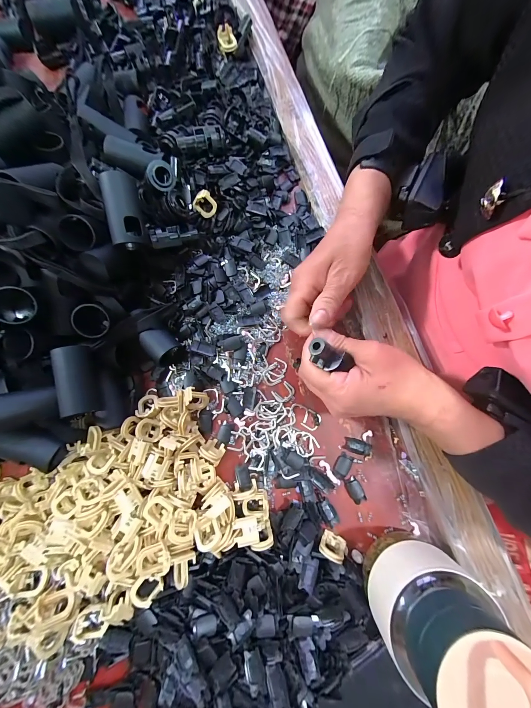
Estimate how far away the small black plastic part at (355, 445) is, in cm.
25.7
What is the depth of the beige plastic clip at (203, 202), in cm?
29.6
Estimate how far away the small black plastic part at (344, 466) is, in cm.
25.5
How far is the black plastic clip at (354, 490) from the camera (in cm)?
24.9
